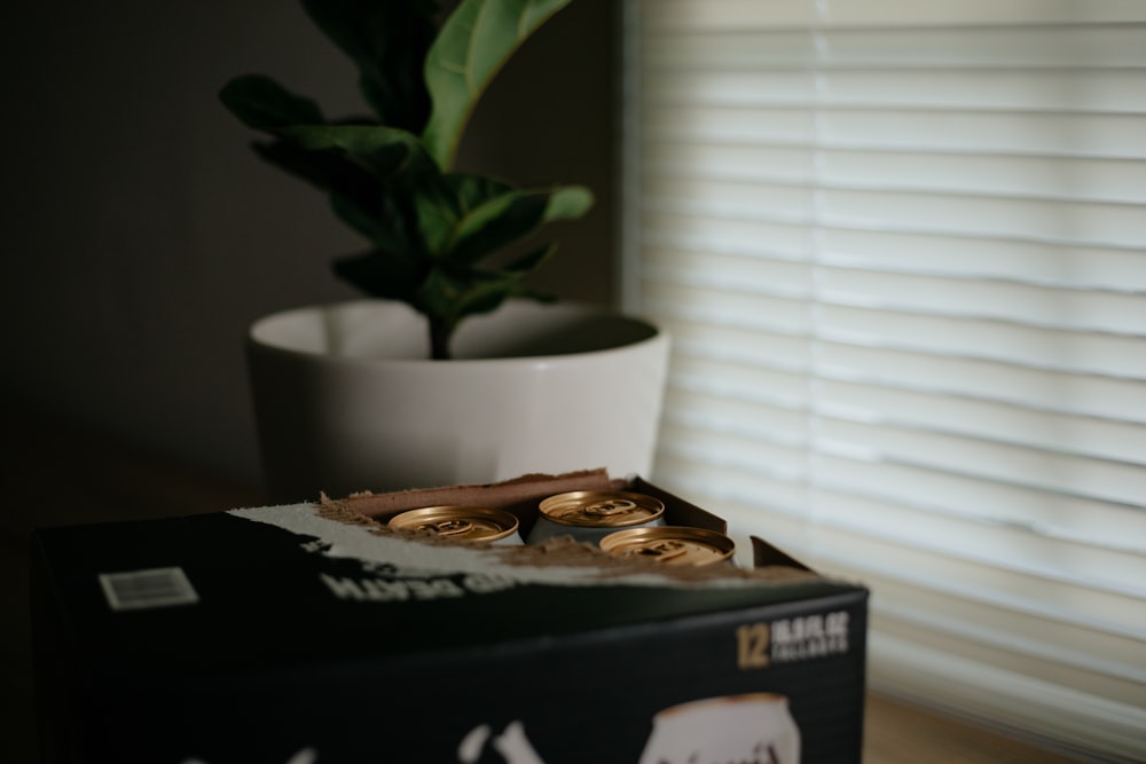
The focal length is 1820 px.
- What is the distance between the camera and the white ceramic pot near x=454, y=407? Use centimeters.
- 86.3 cm.
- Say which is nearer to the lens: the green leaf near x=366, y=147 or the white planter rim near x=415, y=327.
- The green leaf.
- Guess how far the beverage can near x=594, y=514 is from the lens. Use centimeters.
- 76.1 cm.
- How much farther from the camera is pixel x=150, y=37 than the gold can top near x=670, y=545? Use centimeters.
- 42.3 cm.
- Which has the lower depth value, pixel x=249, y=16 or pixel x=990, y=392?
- Pixel x=990, y=392.
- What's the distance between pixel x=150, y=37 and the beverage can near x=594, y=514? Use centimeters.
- 55.1 cm.
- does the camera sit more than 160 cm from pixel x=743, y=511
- No.
